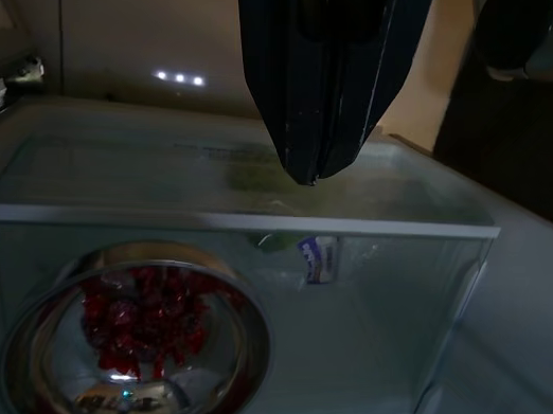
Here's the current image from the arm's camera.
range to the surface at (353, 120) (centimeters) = 8.3
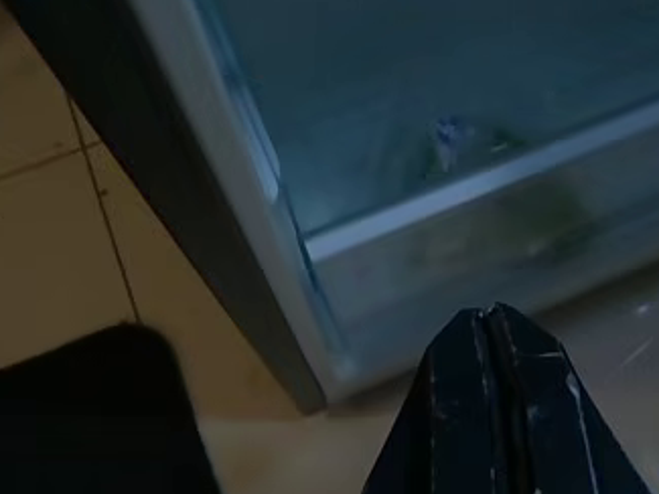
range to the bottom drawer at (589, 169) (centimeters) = 48.9
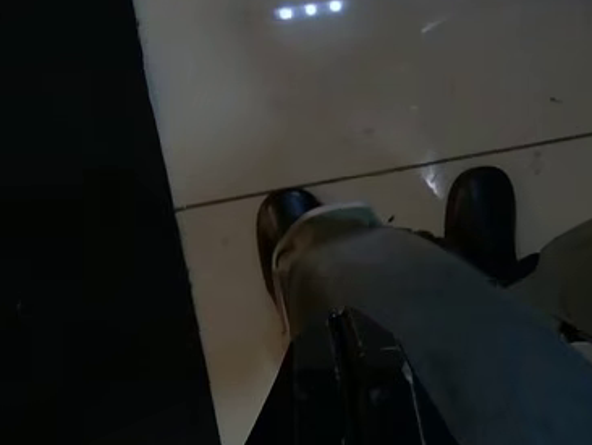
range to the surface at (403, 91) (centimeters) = 66.2
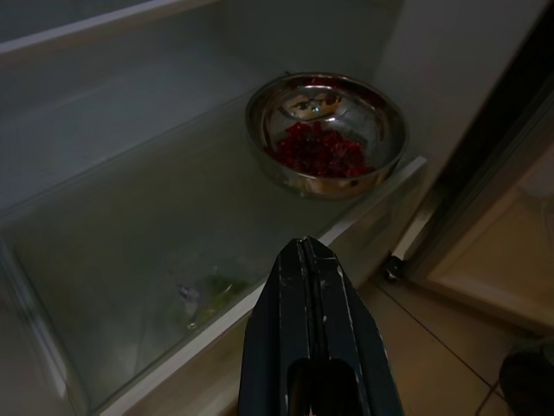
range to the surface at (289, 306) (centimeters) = 7.6
